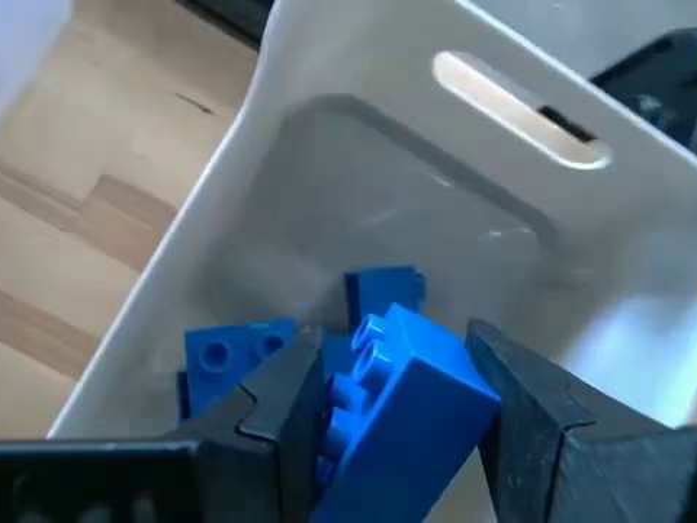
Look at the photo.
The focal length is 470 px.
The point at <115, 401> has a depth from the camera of 17.1cm.
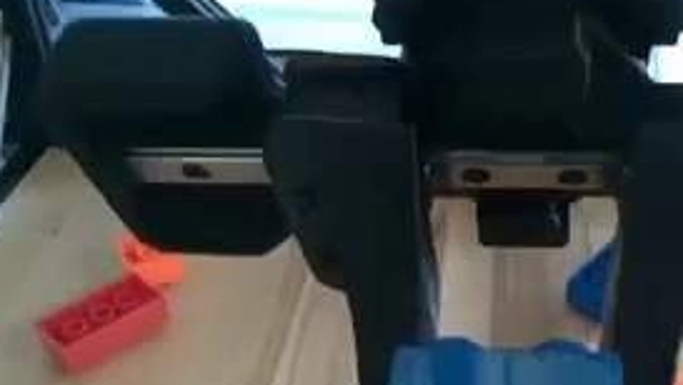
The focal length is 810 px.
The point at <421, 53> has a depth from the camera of 16.2cm.
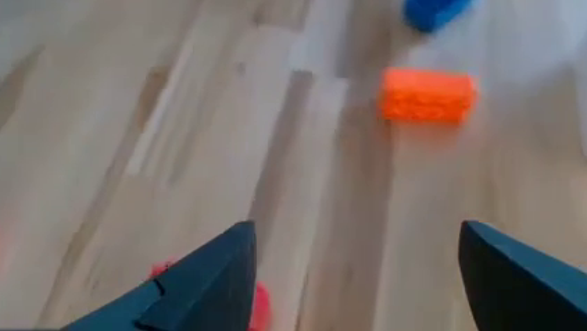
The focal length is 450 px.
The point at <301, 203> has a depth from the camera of 29.3cm.
